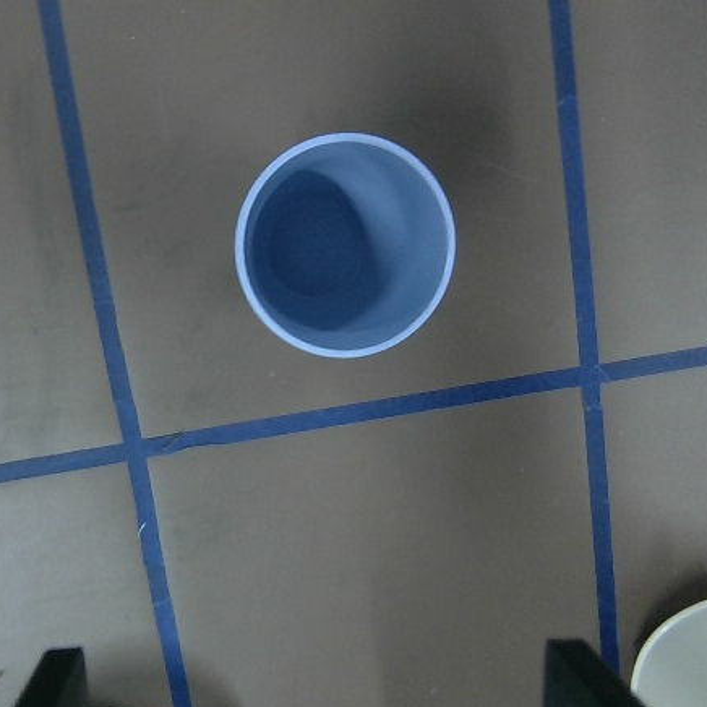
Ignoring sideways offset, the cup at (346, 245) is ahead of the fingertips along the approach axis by 21.5 centimeters.
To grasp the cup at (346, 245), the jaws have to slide right.
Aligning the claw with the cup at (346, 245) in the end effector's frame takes 3.2 centimeters to the right and 10.9 centimeters up.
